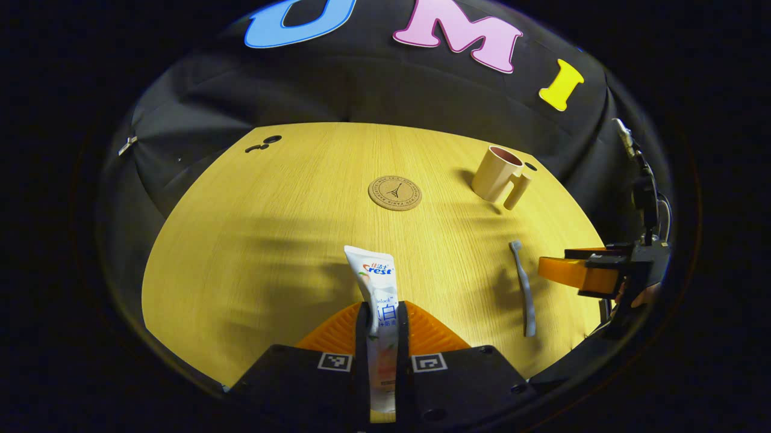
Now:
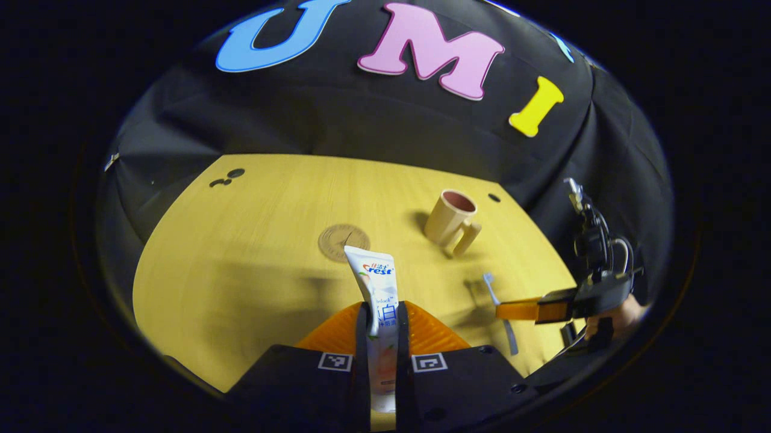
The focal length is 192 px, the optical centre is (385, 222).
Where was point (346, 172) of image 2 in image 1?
[387, 136]
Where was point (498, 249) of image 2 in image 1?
[539, 213]
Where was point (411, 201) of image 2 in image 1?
[454, 161]
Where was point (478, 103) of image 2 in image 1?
[509, 75]
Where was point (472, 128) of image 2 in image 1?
[505, 98]
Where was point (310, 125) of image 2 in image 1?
[348, 93]
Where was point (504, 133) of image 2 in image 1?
[536, 106]
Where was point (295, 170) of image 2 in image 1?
[335, 134]
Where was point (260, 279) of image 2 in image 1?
[305, 230]
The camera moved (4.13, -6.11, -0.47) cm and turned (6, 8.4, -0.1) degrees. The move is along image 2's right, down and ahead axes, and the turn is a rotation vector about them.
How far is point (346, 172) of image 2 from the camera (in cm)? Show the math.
Same point in image 1: (387, 136)
Lens distortion: too large to triangulate
Estimated depth ≈ 51.1 cm
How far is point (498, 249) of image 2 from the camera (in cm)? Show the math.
Same point in image 1: (539, 213)
Lens distortion: too large to triangulate
Estimated depth ≈ 41.8 cm
